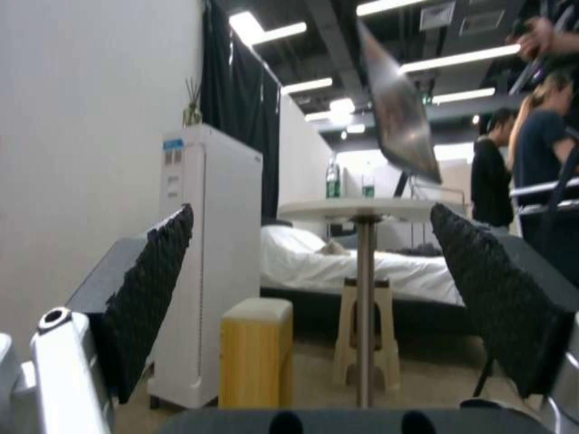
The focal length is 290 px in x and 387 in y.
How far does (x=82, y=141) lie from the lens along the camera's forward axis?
1.401 m

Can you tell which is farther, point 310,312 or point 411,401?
point 310,312

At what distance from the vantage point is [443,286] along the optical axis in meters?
1.894

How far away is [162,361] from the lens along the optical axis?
141.2 centimetres

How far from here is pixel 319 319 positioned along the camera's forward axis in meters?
2.273

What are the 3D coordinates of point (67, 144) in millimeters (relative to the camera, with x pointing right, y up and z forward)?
(-1032, 247, 1339)

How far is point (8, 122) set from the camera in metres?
1.151

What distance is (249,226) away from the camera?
5.619 feet

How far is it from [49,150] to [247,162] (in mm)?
904

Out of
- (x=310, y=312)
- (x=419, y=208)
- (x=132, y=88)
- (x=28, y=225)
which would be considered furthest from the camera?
(x=310, y=312)

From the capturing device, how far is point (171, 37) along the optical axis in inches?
76.22

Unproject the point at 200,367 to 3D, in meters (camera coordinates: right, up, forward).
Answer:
(-0.422, -0.536, 1.366)

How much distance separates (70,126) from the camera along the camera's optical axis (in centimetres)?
135.2

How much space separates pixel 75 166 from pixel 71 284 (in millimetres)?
416

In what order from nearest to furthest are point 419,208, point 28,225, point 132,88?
point 419,208 → point 28,225 → point 132,88

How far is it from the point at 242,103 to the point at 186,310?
167.6cm

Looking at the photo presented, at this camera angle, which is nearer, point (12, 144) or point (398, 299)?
point (12, 144)

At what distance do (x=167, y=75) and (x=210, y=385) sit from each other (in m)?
1.453

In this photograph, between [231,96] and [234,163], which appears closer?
[234,163]

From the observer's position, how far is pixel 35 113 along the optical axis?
4.032 ft

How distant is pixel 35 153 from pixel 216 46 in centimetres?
146.0

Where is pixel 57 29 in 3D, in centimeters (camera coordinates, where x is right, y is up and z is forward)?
(-105.7, 63.3, 131.6)

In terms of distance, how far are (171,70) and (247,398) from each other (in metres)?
1.618
